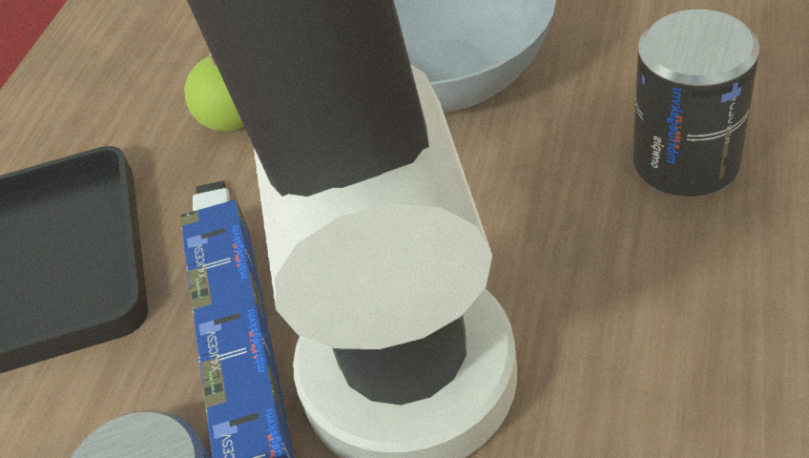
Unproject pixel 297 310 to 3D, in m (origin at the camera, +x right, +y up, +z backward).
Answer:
(-0.050, -0.038, -0.457)

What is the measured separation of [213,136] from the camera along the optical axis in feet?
2.606

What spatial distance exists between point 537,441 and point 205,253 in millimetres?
253

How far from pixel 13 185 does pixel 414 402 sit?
0.400 meters

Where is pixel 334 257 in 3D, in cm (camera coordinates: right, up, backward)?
(-3.1, -1.2, -43.5)

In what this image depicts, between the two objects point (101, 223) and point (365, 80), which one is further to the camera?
point (101, 223)

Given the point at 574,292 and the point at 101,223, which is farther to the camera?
the point at 101,223

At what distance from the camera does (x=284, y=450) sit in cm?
55.3

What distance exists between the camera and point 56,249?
73.1cm

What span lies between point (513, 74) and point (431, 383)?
26.7cm

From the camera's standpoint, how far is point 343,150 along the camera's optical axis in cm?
41.2

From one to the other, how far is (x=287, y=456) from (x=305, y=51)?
0.892 ft

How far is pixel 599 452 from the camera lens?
0.565 meters

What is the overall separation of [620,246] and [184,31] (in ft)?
1.512

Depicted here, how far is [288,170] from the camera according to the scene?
42.6 cm

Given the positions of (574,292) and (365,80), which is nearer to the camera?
(365,80)

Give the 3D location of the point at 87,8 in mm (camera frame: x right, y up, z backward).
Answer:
(-305, 213, -943)

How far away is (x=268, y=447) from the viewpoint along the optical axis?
21.87 inches

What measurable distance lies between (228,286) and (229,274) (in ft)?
0.034

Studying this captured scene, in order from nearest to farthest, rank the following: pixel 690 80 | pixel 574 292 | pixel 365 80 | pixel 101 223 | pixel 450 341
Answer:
pixel 365 80 → pixel 450 341 → pixel 690 80 → pixel 574 292 → pixel 101 223

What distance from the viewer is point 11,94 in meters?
0.869

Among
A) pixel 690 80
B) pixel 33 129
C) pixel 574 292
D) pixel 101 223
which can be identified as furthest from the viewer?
pixel 33 129

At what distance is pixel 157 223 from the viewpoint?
29.05 inches
